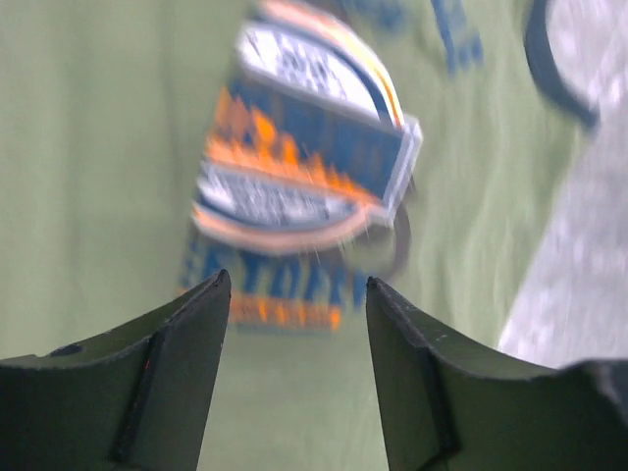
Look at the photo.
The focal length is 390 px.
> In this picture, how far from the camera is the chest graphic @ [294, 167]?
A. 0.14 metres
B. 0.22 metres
B. 0.22 metres
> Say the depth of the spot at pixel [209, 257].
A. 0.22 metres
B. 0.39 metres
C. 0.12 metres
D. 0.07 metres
A. 0.22 metres
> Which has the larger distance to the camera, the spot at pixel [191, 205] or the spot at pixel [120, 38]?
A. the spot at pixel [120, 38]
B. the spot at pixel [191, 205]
B. the spot at pixel [191, 205]
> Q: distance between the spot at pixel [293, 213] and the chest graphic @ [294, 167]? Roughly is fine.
0.03 metres.
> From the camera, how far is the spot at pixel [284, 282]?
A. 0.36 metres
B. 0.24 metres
B. 0.24 metres
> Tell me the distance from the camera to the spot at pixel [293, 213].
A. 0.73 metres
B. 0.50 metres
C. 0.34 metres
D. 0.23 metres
D. 0.23 metres
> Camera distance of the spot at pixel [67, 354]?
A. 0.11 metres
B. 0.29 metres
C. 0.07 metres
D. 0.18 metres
C. 0.07 metres
